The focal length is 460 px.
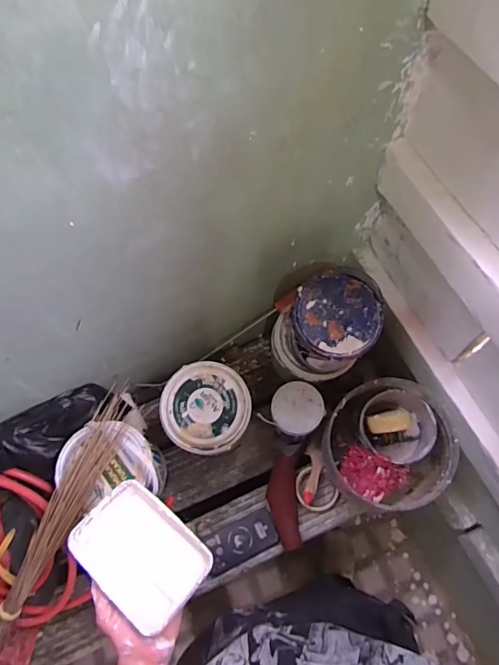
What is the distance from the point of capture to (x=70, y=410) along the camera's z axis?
0.909m

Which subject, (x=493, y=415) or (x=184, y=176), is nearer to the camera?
(x=184, y=176)

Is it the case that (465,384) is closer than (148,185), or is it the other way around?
(148,185)

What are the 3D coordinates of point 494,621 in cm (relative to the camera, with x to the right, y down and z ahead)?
(67.3, 79.5, 126.0)

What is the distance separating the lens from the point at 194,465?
3.437ft

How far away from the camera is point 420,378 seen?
2.953ft

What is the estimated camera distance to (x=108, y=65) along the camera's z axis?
0.437 m

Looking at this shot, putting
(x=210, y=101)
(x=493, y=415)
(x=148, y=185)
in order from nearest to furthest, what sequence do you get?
(x=210, y=101) < (x=148, y=185) < (x=493, y=415)

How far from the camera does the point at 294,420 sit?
0.936 meters

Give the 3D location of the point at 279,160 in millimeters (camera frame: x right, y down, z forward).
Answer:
(43, -242, 646)

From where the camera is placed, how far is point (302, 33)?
49.4 cm

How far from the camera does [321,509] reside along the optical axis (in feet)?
3.268

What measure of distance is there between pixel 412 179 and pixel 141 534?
63.4 centimetres

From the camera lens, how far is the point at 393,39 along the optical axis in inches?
21.68

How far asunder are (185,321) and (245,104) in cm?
47.5

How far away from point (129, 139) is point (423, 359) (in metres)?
0.645

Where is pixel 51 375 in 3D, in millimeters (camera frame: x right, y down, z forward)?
(-373, 80, 863)

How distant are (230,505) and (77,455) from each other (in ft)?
1.171

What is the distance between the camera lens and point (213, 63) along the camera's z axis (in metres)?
0.480

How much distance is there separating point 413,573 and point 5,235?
1.429 metres

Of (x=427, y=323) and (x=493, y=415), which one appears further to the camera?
(x=427, y=323)

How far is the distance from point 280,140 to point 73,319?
0.425 m

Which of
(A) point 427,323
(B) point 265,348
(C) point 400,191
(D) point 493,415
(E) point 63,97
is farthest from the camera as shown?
(B) point 265,348
